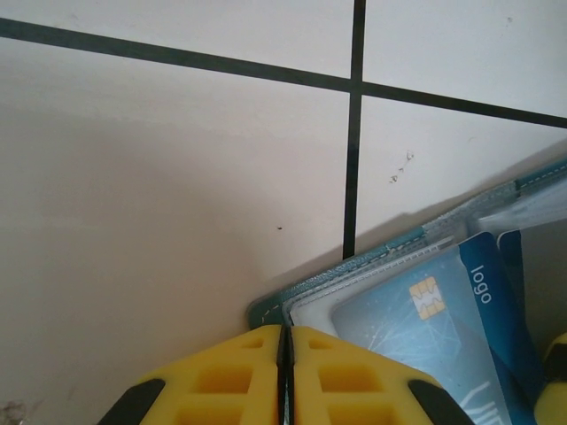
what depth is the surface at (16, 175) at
roughly 3.0 inches
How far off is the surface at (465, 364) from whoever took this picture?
roughly 4.0 inches
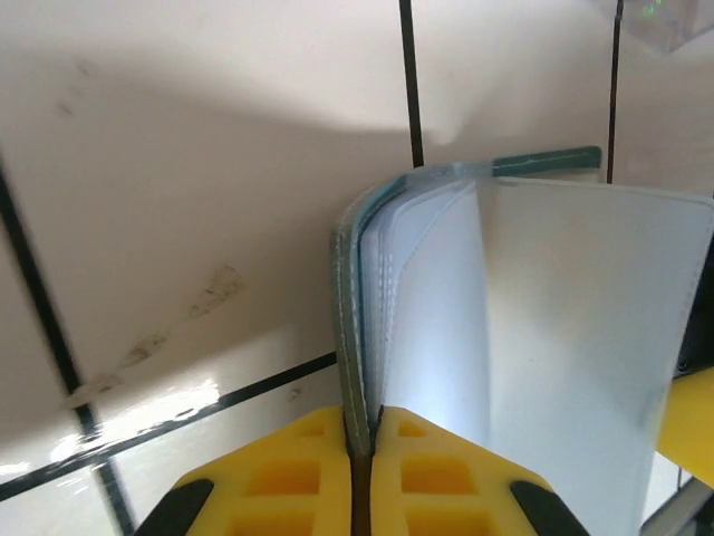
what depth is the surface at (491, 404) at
roughly 6.2 inches
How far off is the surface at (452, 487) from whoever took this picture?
roughly 2.7 inches
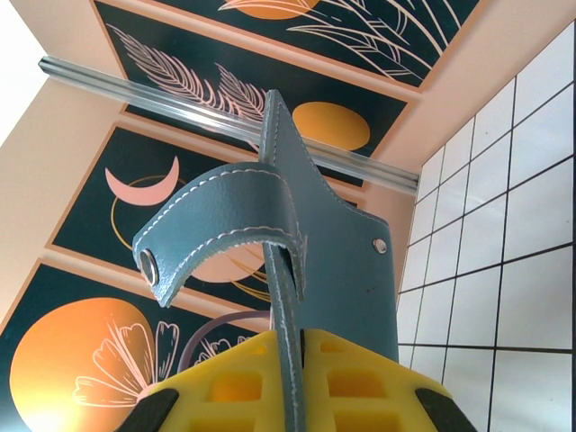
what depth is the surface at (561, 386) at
roughly 11.9 inches
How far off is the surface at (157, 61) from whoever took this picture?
roughly 29.5 inches
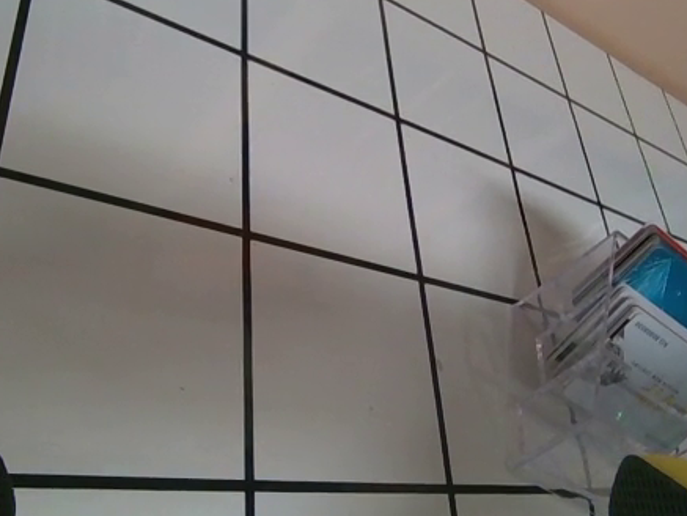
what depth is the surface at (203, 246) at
roughly 9.6 inches
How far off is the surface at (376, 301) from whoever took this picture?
roughly 11.4 inches
